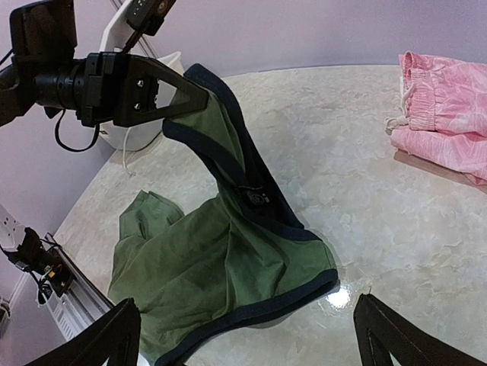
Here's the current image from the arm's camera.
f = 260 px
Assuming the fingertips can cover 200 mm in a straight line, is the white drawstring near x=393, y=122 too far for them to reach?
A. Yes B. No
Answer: A
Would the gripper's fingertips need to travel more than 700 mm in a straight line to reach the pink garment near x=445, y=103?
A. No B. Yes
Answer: A
